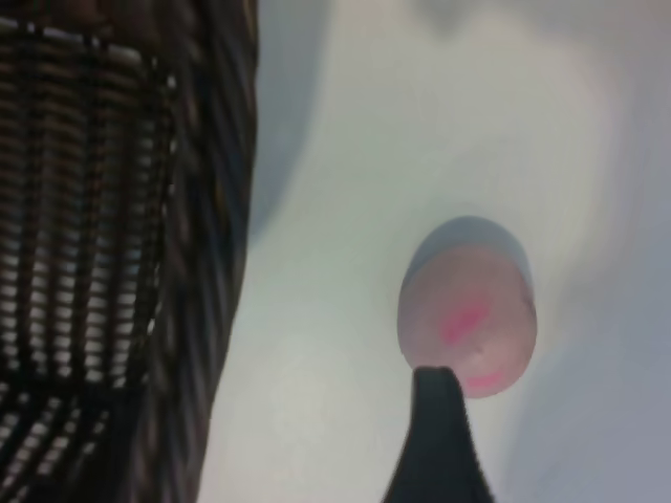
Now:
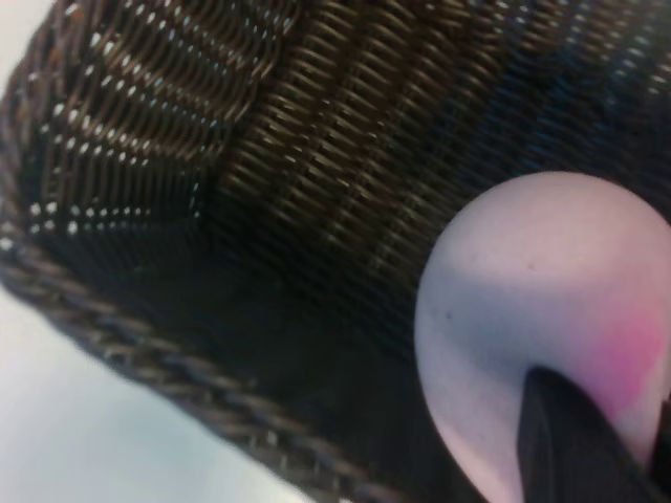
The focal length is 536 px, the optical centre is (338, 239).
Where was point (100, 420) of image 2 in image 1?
out of view
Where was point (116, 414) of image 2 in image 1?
out of view
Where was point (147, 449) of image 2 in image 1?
out of view
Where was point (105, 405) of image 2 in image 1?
out of view
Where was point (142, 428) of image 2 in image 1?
out of view
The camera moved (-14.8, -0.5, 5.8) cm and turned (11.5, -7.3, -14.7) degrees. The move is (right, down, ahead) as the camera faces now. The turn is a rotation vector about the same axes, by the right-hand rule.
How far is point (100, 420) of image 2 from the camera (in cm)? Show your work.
In image 1: out of view, so can't triangulate
Depth ≈ 27.0 cm
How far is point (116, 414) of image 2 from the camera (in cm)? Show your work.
In image 1: out of view, so can't triangulate
Depth ≈ 27.0 cm
